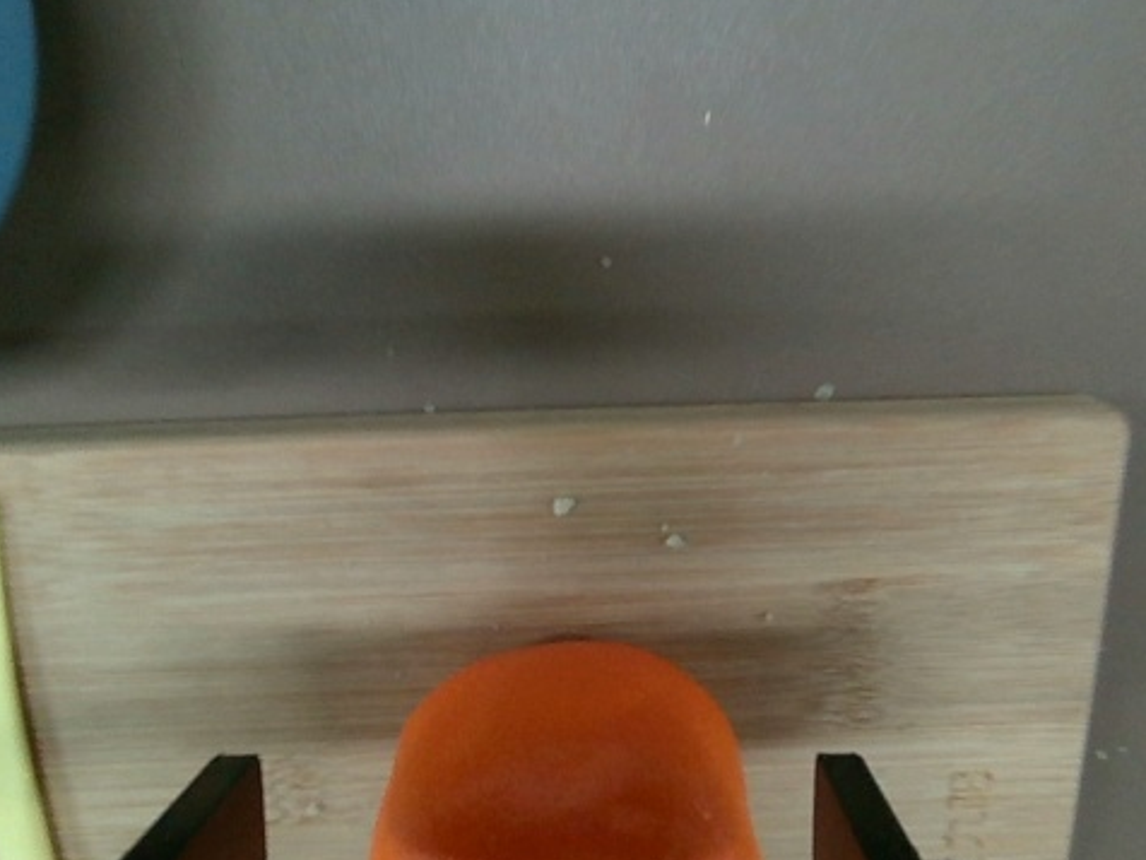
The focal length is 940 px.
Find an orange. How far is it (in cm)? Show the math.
Location: (564, 800)
Endpoints: (379, 815), (749, 815)
Span in pixels = 749 - 379 = 370 px
Actual span ≈ 6.6 cm
Depth = focal length * actual span / span in pixels = 940 * 6.6 / 370 = 16.8 cm
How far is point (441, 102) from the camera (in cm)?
18.0
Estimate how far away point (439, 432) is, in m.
0.188
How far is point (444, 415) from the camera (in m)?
0.196
